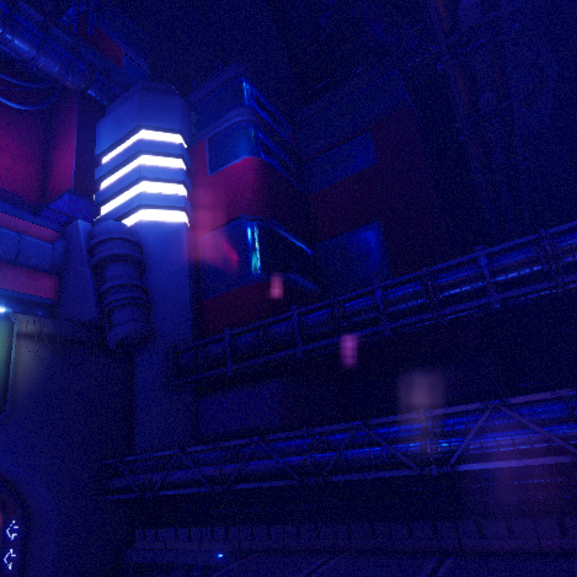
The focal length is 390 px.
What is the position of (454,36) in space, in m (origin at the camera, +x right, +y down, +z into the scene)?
(6.27, -9.38, 15.10)

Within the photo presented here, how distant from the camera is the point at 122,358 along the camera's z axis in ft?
85.5

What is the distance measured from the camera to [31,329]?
2215cm

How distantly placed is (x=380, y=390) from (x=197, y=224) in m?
19.0

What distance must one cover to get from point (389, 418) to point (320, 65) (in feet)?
177

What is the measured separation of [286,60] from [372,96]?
2353cm

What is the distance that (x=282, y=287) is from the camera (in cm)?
2799

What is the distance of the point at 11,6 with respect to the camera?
3353 cm

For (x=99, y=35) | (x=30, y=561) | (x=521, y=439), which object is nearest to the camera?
(x=521, y=439)

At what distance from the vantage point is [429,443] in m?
13.5

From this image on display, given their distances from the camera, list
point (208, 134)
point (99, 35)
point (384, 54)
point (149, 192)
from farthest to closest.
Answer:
point (99, 35)
point (384, 54)
point (208, 134)
point (149, 192)

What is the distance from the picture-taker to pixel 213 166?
33.1 m

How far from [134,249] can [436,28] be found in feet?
67.5

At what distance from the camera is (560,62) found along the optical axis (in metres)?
45.6

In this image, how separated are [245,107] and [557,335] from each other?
3185cm

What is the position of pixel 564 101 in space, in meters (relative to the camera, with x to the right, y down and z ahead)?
(31.14, -20.92, 44.28)

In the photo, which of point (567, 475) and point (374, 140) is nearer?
point (567, 475)

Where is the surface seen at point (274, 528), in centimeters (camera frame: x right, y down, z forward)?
(-59, 1109, 1749)

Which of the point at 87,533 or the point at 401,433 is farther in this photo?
the point at 87,533

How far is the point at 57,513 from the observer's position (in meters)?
20.4

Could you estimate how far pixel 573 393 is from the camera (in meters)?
11.7

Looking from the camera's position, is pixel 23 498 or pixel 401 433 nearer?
pixel 401 433

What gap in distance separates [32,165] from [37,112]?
606 cm
